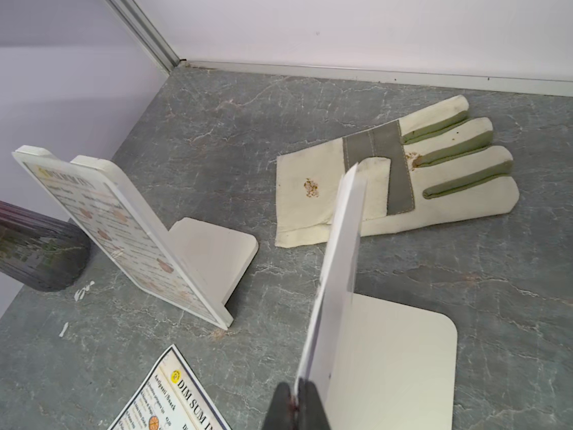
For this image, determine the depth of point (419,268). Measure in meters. 0.328 meters
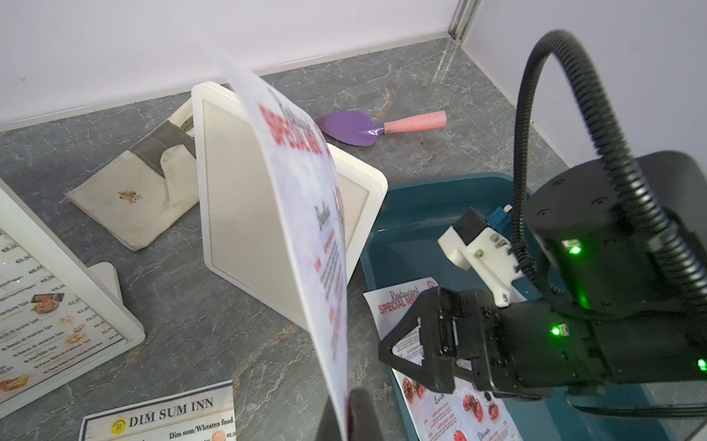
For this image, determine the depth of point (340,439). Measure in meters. 0.071 meters
